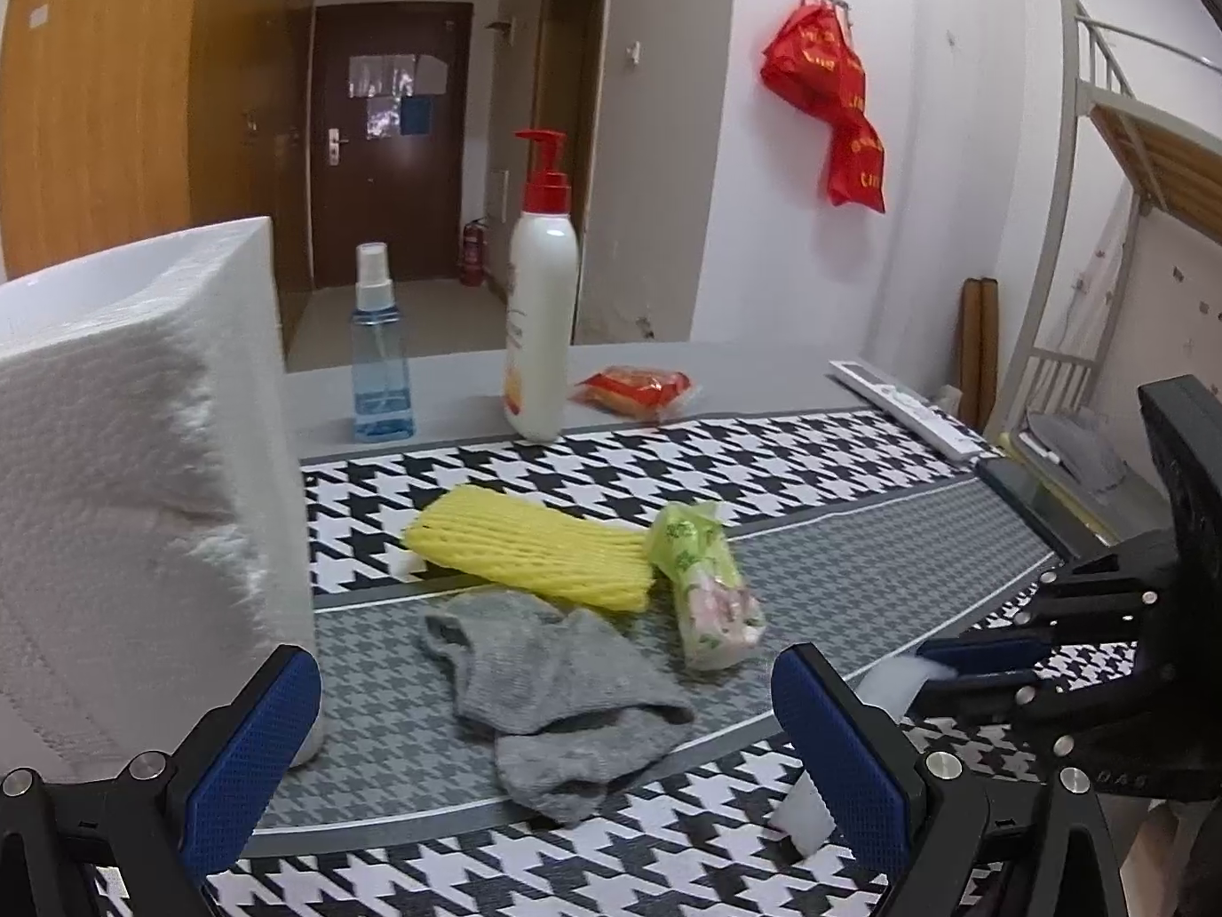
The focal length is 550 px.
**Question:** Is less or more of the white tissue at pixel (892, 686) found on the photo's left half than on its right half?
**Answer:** less

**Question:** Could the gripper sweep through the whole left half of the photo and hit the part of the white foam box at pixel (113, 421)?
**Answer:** yes

